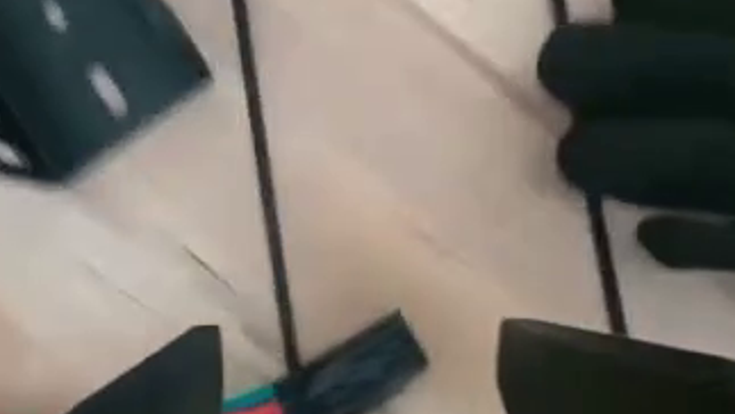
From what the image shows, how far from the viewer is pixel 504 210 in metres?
0.20

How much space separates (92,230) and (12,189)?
2.5 centimetres

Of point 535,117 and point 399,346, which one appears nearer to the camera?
point 399,346

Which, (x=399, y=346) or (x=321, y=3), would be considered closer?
(x=399, y=346)

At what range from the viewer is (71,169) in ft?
0.62

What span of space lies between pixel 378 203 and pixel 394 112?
24mm

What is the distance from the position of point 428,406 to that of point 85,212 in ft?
0.34

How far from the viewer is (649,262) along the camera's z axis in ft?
0.65

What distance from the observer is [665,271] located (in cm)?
19.8

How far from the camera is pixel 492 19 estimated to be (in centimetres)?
20.0

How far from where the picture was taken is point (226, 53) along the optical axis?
0.641ft

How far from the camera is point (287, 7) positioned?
0.648 feet

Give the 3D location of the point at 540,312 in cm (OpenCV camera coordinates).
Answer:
(4.4, 2.7, 19.5)

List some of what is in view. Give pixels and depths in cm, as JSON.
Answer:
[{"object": "thin black ziptie", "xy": [258, 171], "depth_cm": 19.4}]

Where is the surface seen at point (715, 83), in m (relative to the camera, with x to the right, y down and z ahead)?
(0.081, -0.029, 0.182)

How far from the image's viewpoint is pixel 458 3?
0.656 ft

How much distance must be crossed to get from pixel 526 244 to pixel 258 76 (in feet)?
0.27
